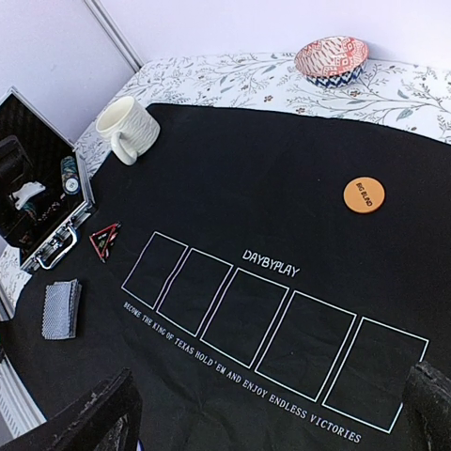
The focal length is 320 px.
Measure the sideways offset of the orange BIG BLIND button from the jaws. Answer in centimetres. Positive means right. +11.4
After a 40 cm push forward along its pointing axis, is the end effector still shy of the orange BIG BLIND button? nope
